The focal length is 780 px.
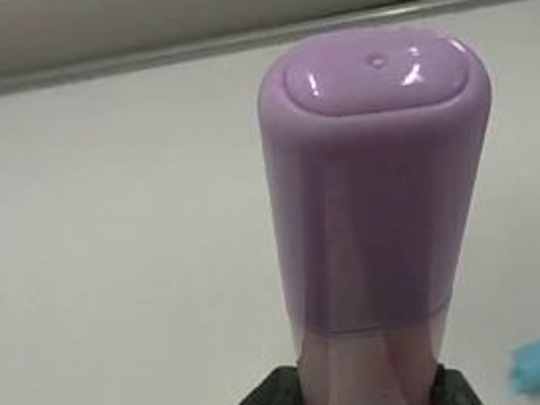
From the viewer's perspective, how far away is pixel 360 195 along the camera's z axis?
8.5cm

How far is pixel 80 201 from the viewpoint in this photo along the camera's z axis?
1.996 ft

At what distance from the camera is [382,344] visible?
4.43 inches

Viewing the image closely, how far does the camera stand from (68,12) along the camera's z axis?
0.757 m

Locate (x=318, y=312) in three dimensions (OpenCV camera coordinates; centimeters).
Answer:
(0.7, 1.6, 11.1)

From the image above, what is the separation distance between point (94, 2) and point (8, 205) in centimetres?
21.8

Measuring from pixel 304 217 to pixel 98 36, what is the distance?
713 mm

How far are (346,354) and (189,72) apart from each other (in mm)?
583

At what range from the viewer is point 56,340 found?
0.521m

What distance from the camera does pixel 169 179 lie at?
595 millimetres

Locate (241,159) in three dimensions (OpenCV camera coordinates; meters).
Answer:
(-0.019, -0.030, 0.588)

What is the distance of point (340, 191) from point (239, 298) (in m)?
0.419

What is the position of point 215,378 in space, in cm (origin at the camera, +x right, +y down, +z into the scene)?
(-3.2, 10.5, 46.2)

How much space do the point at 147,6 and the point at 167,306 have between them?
0.337 m

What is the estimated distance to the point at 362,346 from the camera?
0.113 meters

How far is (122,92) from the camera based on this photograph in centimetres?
69.0

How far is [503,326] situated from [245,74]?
1.068 feet

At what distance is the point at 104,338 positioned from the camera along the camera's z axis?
0.510 metres
